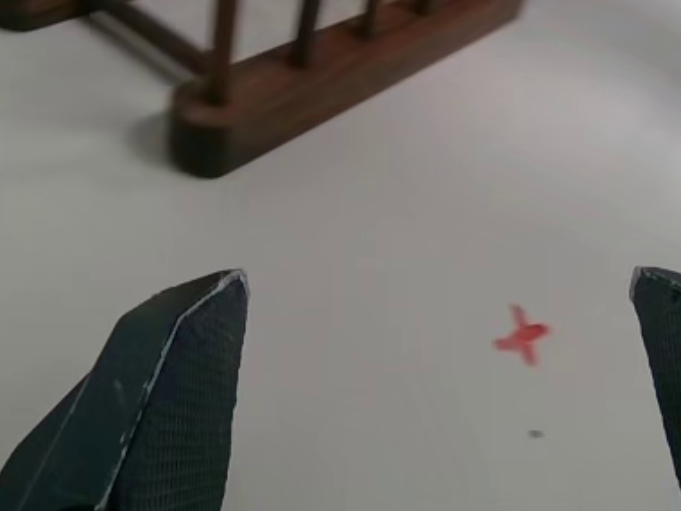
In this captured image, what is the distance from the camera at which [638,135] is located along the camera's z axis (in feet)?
0.958

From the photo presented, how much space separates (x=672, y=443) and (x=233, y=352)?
60 mm

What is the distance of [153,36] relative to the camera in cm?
24.3

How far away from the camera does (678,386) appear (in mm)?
90

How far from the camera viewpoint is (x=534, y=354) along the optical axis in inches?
7.70

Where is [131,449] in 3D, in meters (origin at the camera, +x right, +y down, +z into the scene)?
(-0.018, 0.017, 0.064)

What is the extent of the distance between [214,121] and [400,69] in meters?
0.095

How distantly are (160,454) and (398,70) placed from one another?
225mm

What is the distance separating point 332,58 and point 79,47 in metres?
0.087

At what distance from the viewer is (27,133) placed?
21.1 centimetres

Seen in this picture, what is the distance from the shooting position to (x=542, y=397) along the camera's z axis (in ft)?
0.608

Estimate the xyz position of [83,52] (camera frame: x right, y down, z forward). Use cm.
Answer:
(-8.8, -7.0, 24.5)

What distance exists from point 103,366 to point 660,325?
2.80 inches

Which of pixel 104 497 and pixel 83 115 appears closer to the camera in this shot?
pixel 104 497

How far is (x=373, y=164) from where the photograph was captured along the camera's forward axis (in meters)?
0.239

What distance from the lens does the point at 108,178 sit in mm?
206

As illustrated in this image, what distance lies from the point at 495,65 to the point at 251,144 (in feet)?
0.445

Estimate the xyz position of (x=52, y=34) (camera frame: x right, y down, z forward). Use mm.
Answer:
(-100, -77, 248)

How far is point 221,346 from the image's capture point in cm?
9.3
